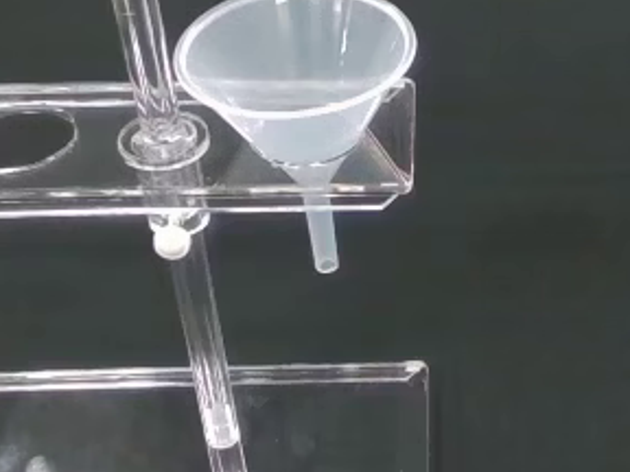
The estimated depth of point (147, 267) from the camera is 75.9 cm.
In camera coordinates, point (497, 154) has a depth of 81.6 cm.
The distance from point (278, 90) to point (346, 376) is 19.7 cm.
